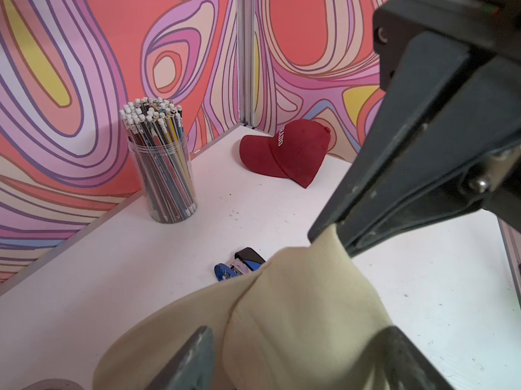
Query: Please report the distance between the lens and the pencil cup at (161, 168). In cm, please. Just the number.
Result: 40.4
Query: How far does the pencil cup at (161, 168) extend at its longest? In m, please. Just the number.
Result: 0.200
